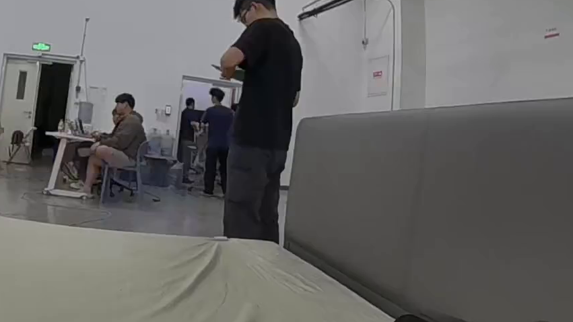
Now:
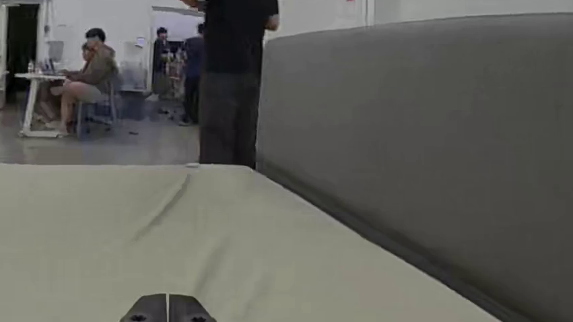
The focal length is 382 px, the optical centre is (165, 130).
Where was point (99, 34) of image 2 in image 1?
[129, 99]
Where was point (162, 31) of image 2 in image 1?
[191, 101]
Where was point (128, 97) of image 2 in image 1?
[154, 164]
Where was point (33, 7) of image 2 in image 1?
[66, 67]
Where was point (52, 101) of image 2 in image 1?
[78, 161]
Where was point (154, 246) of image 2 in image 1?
[186, 316]
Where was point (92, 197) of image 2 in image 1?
[123, 262]
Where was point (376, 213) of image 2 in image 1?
[402, 292]
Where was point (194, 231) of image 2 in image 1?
[224, 304]
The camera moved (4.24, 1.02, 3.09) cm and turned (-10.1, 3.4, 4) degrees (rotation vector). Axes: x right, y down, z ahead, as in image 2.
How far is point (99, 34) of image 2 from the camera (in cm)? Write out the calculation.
Same point in image 1: (129, 99)
Lens distortion: small
Without the rotation = (129, 99) rotated by (10.1, -3.4, -4) degrees = (100, 33)
Disparity in x = 100 - 99 = 1 px, too small to triangulate
Depth by eye ≈ 449.0 cm
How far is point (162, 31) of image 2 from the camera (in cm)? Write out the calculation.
Same point in image 1: (191, 101)
Lens distortion: small
Without the rotation = (191, 101) rotated by (10.1, -3.4, -4) degrees = (164, 31)
Disparity in x = 164 - 162 = 2 px, too small to triangulate
Depth by eye ≈ 728.9 cm
